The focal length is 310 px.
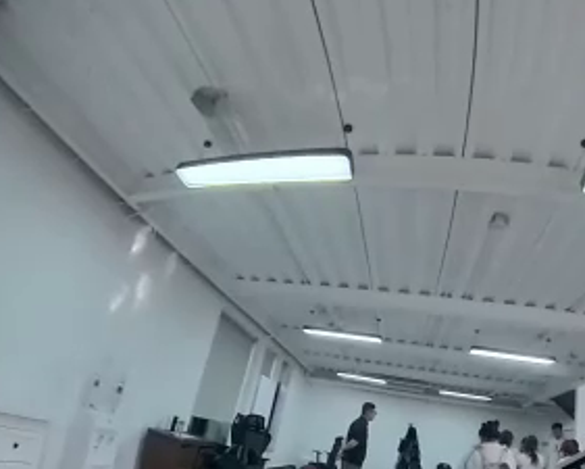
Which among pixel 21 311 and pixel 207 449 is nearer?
pixel 21 311

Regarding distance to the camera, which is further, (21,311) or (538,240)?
(538,240)

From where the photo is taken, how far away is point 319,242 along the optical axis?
10.558 ft

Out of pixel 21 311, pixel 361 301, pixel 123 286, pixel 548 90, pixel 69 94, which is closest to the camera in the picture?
pixel 548 90

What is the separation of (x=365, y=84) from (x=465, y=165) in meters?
0.80

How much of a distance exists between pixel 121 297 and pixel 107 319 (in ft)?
0.93

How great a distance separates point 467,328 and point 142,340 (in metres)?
4.14

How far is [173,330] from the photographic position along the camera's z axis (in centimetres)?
359.3

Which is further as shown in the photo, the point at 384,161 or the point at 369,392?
the point at 369,392

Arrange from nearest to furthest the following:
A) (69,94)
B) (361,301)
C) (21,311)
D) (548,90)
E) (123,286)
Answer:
(548,90) → (21,311) → (69,94) → (123,286) → (361,301)

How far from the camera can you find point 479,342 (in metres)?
4.09

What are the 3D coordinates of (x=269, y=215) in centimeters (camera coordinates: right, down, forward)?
(-21.5, -18.1, 305.8)

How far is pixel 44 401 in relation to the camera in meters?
1.98

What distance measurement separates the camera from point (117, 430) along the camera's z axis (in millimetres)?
2138

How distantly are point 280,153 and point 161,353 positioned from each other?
273.6cm

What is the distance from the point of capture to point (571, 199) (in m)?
1.64

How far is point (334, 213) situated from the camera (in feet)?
9.17

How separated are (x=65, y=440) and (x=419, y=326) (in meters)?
4.45

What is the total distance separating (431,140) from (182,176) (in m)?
1.65

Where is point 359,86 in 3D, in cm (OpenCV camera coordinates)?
(36.6, -86.1, 182.5)

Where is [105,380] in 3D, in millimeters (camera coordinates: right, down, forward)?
(-1626, 1132, 2249)

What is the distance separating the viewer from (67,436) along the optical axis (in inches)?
81.35

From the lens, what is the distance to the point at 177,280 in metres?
3.73
